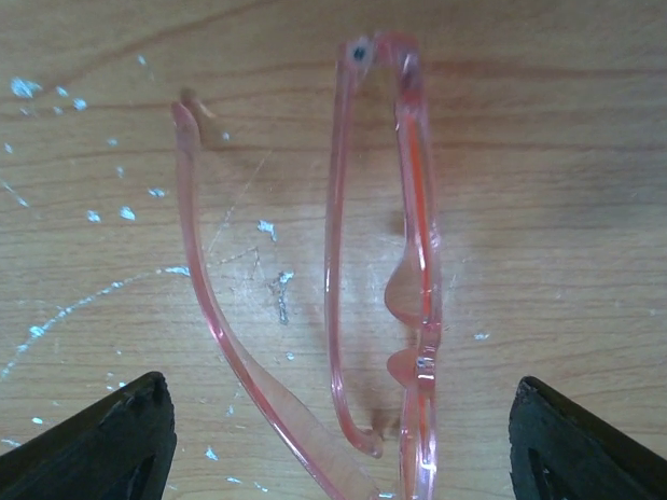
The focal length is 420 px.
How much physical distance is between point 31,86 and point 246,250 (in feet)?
0.25

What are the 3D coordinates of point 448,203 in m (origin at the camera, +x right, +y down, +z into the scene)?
(0.032, -0.013, 0.116)

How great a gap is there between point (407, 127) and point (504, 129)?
2.4cm

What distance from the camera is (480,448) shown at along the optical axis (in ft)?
0.52

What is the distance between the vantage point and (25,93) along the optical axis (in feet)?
0.39

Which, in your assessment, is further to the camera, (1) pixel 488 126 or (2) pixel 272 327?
(2) pixel 272 327

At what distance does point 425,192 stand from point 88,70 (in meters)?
0.10

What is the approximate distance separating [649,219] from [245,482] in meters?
0.18

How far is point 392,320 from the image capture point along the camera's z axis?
136 mm

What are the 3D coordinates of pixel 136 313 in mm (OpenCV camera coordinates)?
(-70, 23, 150)

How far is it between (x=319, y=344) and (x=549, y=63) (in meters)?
0.11

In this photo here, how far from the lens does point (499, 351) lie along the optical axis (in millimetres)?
136

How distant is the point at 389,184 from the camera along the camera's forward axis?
11.6 cm

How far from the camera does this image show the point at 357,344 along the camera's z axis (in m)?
0.14

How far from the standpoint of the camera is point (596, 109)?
3.96 inches

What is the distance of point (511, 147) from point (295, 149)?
5.6cm

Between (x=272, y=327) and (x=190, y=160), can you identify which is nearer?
(x=190, y=160)

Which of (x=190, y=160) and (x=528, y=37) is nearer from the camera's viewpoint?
(x=528, y=37)

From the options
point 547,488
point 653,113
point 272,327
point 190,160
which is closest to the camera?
point 547,488

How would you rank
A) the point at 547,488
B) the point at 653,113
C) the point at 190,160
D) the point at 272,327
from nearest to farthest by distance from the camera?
the point at 547,488 < the point at 653,113 < the point at 190,160 < the point at 272,327

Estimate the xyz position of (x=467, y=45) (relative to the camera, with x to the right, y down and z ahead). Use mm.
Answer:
(32, -48, 98)

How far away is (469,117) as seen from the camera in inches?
4.15

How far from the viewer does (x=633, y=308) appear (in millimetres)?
123
